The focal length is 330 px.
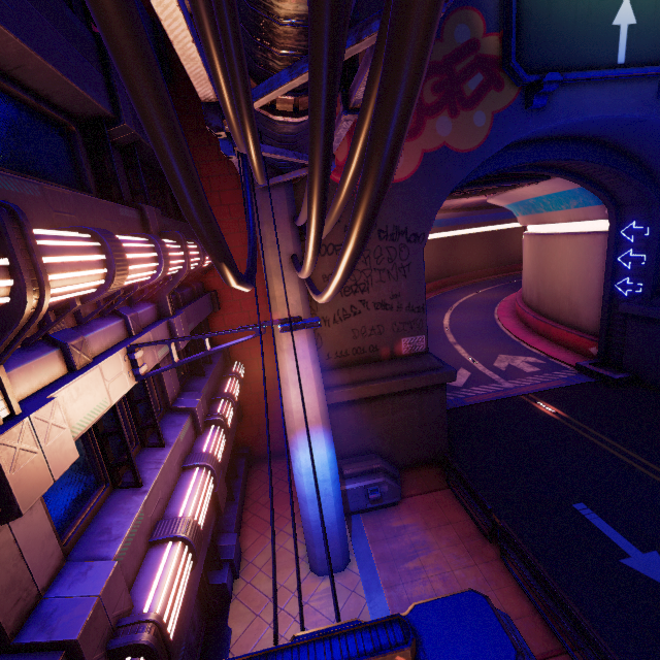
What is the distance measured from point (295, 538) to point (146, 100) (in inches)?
133

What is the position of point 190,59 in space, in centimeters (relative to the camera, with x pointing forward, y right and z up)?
(309, -131, 253)

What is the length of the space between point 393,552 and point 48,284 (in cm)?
1059

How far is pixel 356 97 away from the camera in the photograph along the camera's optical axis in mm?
4379

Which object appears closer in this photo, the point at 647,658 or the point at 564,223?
the point at 647,658

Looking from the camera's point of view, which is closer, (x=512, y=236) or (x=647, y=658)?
(x=647, y=658)

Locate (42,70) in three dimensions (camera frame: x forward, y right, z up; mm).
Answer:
(4594, -3998, 3610)

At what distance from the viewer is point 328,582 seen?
29.7 ft

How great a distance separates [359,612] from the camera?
8.23 m

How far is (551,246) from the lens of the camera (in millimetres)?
24266

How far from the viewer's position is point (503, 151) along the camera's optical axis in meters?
13.7

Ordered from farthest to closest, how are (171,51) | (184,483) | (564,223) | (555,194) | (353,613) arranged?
(564,223)
(555,194)
(171,51)
(353,613)
(184,483)

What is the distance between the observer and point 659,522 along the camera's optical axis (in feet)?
32.1

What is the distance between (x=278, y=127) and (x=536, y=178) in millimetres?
17179

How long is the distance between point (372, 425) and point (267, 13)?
1159 cm

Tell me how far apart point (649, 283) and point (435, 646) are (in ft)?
72.6

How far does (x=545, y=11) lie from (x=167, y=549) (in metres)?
16.2

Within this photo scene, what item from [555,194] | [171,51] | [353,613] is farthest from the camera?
[555,194]

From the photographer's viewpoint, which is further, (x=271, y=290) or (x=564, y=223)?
(x=564, y=223)

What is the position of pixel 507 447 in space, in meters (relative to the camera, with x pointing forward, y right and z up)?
(13.84, 7.46, -4.91)

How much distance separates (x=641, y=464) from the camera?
12.0 meters

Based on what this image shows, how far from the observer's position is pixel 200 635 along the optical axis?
26.2 feet

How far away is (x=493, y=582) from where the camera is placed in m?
8.53
